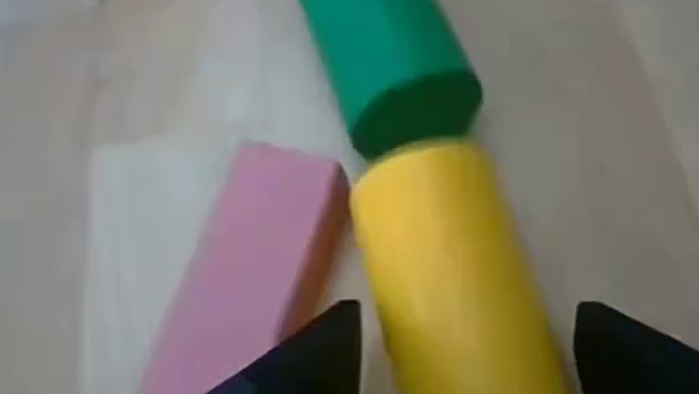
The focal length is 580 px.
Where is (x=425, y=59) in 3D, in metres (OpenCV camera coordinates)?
(0.015, -0.026, 0.112)

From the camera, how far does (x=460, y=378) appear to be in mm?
88

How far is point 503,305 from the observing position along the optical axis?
0.092 m

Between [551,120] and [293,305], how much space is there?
0.237ft

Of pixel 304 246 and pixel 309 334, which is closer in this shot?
pixel 309 334

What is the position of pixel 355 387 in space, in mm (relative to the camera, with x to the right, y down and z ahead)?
(1, 32, 94)

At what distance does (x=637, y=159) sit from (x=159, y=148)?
11.2cm

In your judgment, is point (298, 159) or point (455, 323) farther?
point (298, 159)

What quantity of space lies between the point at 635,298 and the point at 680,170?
1.25 inches

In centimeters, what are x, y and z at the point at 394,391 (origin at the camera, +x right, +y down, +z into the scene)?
(0.9, 3.9, 11.2)

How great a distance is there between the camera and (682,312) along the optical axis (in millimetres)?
108

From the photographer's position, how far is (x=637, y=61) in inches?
5.27

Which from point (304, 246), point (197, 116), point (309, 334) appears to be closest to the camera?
point (309, 334)

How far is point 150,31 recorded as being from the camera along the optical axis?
0.163 meters

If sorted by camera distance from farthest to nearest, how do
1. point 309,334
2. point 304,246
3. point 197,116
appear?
point 197,116
point 304,246
point 309,334

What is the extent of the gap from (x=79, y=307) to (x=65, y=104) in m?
0.056

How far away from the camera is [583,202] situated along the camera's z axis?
122 millimetres

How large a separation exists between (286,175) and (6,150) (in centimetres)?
8.1

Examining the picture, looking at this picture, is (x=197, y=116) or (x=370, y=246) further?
(x=197, y=116)

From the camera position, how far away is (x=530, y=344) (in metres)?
0.091

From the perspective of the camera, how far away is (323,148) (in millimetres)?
138

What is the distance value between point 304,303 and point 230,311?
0.046 feet

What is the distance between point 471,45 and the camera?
5.65 inches
